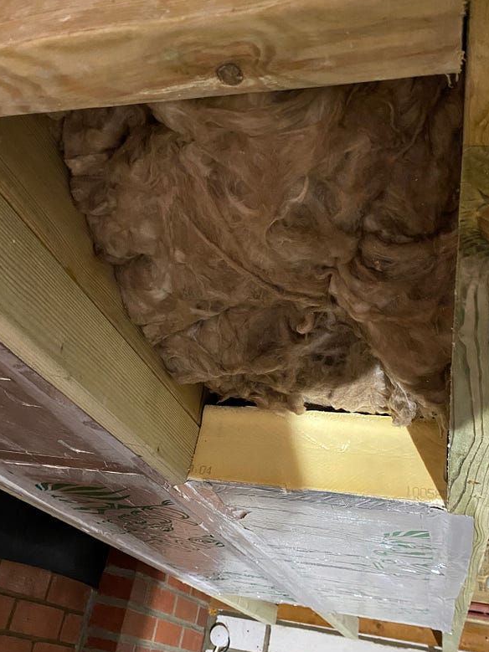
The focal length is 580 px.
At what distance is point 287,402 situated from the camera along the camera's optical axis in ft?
3.34

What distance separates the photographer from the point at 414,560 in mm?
1265

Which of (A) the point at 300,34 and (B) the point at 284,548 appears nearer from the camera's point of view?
(A) the point at 300,34

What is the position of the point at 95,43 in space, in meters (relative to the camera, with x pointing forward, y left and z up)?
(0.43, 0.11, 0.22)

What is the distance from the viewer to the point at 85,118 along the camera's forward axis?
69 centimetres

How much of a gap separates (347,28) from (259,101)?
17 centimetres

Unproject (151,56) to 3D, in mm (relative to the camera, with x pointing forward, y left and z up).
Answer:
(432, 70, 204)

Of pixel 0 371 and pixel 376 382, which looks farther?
pixel 376 382

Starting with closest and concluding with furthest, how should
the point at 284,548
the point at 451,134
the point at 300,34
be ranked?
the point at 300,34 < the point at 451,134 < the point at 284,548

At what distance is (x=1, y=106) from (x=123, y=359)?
444 millimetres

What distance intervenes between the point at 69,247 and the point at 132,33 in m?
0.37

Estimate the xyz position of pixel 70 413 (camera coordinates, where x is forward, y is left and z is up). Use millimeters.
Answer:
(841, 249, -126)

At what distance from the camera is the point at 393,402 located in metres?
0.94

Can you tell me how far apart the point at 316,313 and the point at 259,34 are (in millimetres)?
509

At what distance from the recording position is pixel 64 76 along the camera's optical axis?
0.46m

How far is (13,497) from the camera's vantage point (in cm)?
224

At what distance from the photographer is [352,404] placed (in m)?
0.97

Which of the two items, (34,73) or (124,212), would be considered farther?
(124,212)

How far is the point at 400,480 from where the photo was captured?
95 cm

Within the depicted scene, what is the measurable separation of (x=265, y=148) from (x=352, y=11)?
0.74ft

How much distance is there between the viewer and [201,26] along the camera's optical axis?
404 mm

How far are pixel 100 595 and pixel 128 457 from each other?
2.05 m

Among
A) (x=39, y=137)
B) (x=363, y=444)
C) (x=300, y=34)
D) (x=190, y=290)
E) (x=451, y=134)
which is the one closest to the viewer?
(x=300, y=34)
